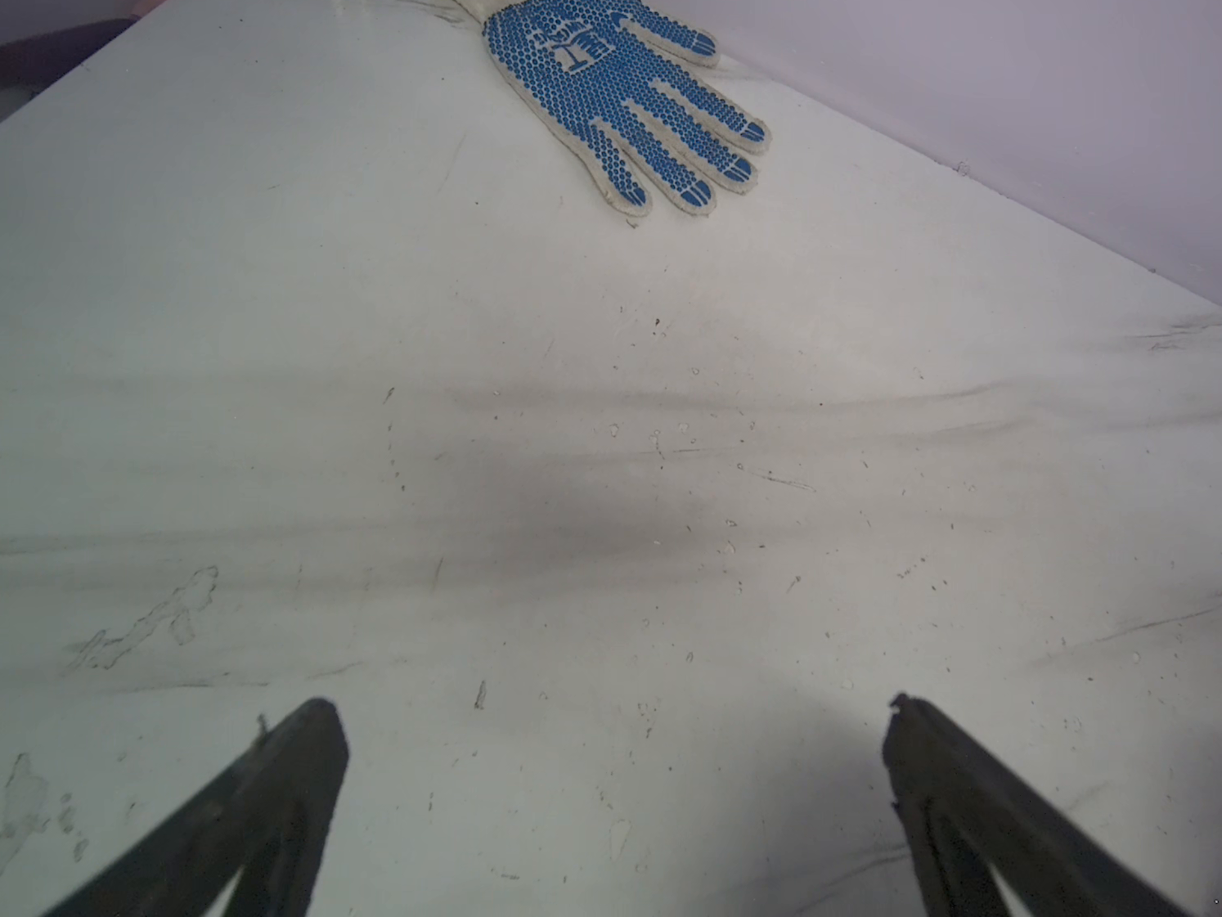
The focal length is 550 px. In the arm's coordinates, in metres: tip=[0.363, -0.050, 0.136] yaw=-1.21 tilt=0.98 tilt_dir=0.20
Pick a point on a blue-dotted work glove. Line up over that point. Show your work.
Blue-dotted work glove: pixel (580, 46)
Spot straight below the gripper: (545, 732)
Offset right in the picture ~ -0.006 m, ignoring height (the point only appears right of the landing spot because of the viewpoint)
Offset up in the picture ~ 0.352 m
Picture right, in the arm's axes = (cos(yaw), sin(yaw)) = (cos(-1.21), sin(-1.21)) = (0.353, -0.936)
Picture up, in the arm's axes = (-sin(yaw), cos(yaw)) = (0.936, 0.353)
Move = offset right * picture right + offset up * picture up = -0.006 * (0.353, -0.936) + 0.352 * (0.936, 0.353) = (0.327, 0.130) m
Target = tip + move = (0.363, -0.050) + (0.327, 0.130) = (0.690, 0.080) m
Distance to move = sqrt(0.327**2 + 0.130**2) = 0.352 m
Lined up to begin with (within 0.02 m)? 0.352 >= 0.02, so no
